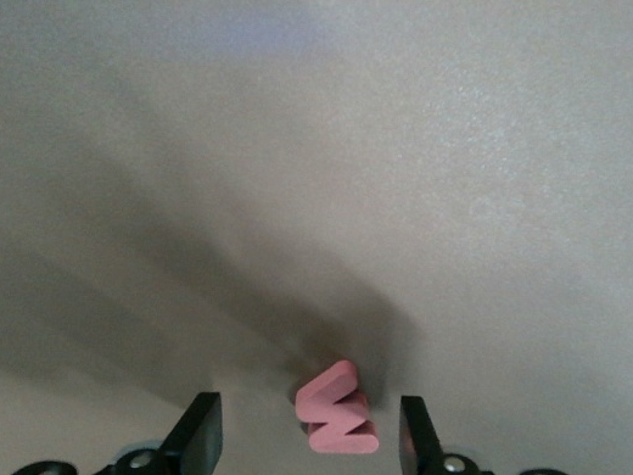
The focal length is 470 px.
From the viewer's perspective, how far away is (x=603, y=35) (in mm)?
130

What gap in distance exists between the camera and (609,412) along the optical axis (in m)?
0.17

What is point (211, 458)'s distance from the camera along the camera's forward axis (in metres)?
0.14

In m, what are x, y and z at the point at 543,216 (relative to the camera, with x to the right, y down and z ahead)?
(0.072, -0.007, 0.146)

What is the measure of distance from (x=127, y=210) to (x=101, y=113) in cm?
2.8

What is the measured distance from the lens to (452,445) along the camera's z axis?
0.569ft

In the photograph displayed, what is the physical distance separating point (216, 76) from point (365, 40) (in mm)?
43

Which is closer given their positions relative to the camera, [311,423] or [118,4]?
[118,4]

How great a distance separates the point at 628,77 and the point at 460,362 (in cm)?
10.3

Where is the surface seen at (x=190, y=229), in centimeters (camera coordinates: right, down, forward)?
(-3.9, -0.2, 14.7)

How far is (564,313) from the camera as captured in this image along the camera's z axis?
0.16m

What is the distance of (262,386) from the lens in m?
0.17

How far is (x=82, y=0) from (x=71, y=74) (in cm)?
1.9

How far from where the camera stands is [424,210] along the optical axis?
145mm

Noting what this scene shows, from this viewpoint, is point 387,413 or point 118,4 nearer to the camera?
point 118,4

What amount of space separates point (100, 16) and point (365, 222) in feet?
0.30

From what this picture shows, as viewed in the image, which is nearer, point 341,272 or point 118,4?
point 118,4

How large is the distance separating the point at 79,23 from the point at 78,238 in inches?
2.39

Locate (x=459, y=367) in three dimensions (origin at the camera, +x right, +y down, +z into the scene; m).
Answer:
(0.051, 0.046, 0.163)

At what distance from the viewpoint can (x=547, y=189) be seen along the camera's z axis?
5.64 inches

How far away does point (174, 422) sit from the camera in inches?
6.67
